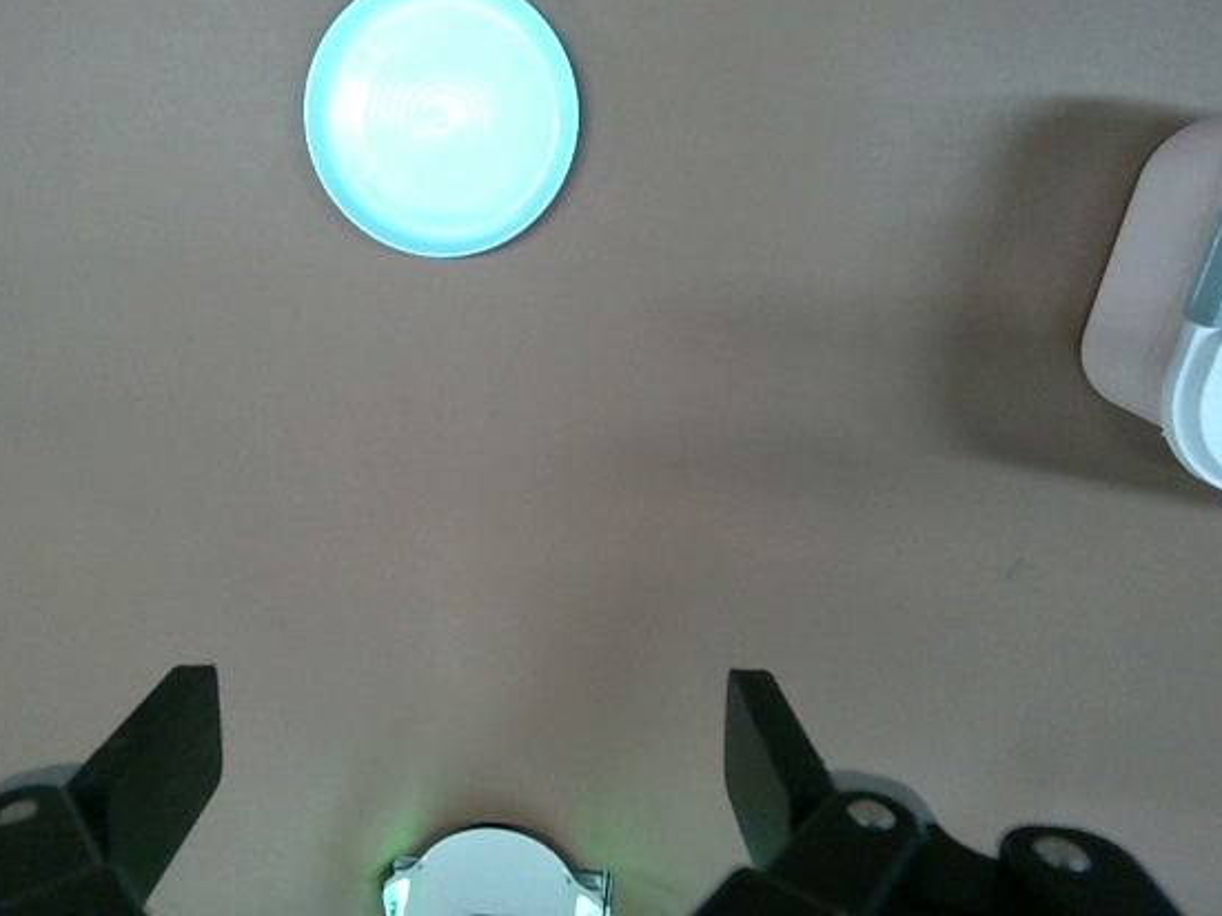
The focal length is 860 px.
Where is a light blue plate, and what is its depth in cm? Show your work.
Position in the image: (442, 94)
Endpoints: (304, 113), (577, 113)
Size in pixels = 577 - 304 = 273 px
Real size: about 18.4 cm
Depth = focal length * real size / size in pixels = 860 * 18.4 / 273 = 58.0 cm
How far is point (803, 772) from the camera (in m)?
0.116
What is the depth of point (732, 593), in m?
0.665
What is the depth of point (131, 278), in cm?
62.9
